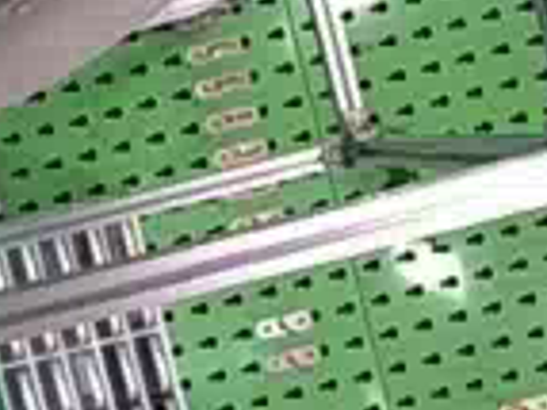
1. i need the depth for point (258, 316)
It's about 4.0 feet away.
2. How much is the distance from point (258, 316) to point (457, 82)?
Roughly 1.4 feet in a straight line.
3. If you stretched a string from point (445, 28) straight to point (353, 13), how long would it be?
It's about 0.4 feet.
4. I want to know how far point (353, 13) is from the camera.
Looks like 3.9 feet.
5. Depth estimate for point (445, 28), please.
Maybe 4.0 feet.
6. please estimate depth for point (472, 270)
The depth is 4.1 feet.
7. What's the as-the-crow-flies distance from point (353, 339) to point (541, 47)?
Best guess: 1.6 feet.
8. Camera-to-point (353, 339) range?
Roughly 4.1 feet.
